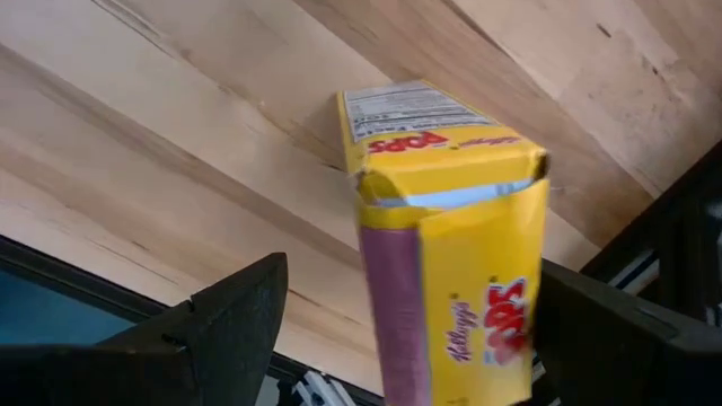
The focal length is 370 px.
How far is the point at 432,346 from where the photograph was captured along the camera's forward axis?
0.082m

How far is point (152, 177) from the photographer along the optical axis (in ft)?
0.617

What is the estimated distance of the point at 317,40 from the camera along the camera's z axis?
0.168 meters

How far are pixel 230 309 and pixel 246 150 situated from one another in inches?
5.08

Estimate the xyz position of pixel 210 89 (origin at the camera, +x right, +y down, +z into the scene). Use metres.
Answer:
(-0.075, -0.054, 0.173)

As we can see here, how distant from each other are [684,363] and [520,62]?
16.3cm

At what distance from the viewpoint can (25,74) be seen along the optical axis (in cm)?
16.1

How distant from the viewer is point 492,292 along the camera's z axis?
0.077 metres

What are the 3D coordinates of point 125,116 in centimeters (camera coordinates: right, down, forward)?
(-11.6, -4.1, 17.3)

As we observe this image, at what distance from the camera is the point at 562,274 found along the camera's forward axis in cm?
8.6

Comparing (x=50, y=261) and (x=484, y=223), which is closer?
(x=484, y=223)

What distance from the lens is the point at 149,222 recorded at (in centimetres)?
19.8

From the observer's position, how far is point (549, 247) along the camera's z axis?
0.773 ft

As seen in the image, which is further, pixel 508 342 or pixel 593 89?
pixel 593 89

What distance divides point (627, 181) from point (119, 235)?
0.972 feet

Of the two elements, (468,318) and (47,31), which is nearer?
(468,318)

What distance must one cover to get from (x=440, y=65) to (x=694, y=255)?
17.5 centimetres

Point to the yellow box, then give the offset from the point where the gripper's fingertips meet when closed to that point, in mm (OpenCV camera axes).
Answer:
[452,226], offset (6, -14, -39)
